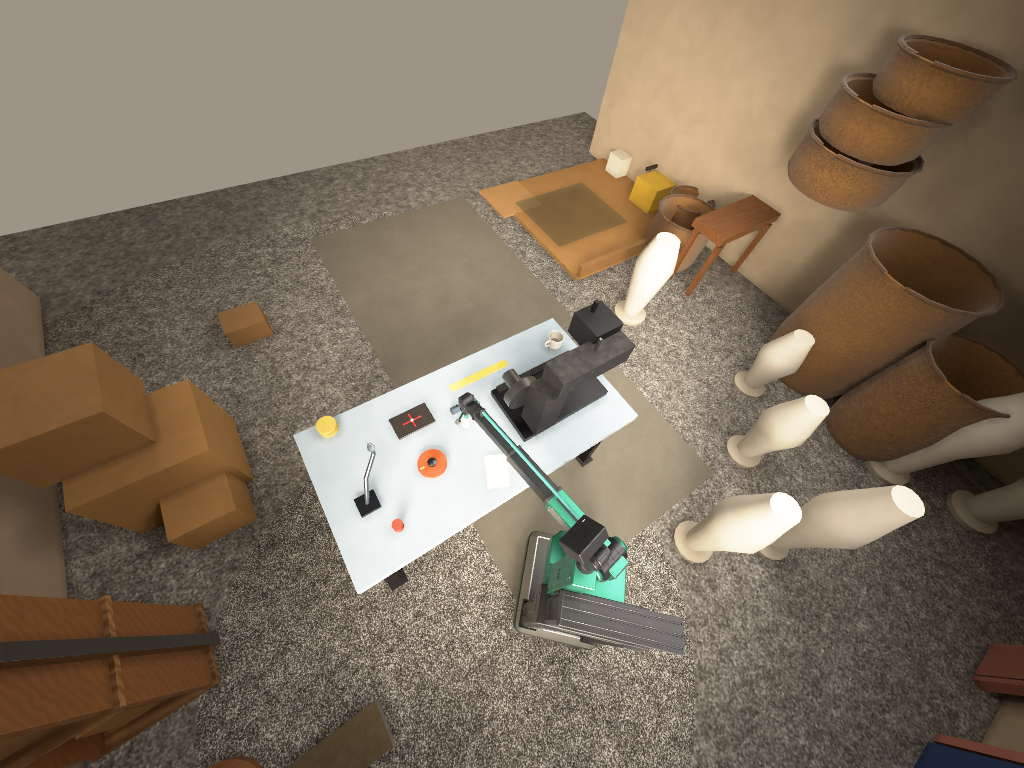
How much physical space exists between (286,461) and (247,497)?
1.029 ft

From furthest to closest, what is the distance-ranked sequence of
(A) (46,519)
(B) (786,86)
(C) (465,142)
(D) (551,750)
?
(C) (465,142), (B) (786,86), (A) (46,519), (D) (551,750)

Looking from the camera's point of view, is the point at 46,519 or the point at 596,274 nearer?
the point at 46,519

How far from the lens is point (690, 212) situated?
162.15 inches

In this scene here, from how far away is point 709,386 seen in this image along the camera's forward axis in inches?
136.64

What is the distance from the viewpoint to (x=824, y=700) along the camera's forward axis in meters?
2.307

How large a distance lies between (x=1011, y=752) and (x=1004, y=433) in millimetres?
1726

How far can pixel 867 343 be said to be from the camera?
286.6cm

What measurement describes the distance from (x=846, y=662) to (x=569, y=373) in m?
2.671

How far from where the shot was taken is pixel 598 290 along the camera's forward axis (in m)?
3.983

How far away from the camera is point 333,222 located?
411.5 cm

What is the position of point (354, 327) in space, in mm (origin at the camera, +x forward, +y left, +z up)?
(3409, 1402, 503)

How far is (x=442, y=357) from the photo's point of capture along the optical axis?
10.934ft

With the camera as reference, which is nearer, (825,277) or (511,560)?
(511,560)

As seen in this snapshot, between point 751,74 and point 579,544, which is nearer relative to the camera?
point 579,544

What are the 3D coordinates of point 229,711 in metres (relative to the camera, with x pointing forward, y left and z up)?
(2.012, 1.484, -1.721)

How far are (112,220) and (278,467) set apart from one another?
11.090 feet

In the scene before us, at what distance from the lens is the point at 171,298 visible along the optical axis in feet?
11.056

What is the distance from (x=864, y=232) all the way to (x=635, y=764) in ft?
14.126

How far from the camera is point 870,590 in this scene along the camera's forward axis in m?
2.673

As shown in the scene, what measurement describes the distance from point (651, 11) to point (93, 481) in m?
6.048

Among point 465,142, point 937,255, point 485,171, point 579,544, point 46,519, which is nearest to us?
point 579,544

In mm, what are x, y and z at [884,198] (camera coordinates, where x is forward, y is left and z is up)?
(2806, -2730, 1359)
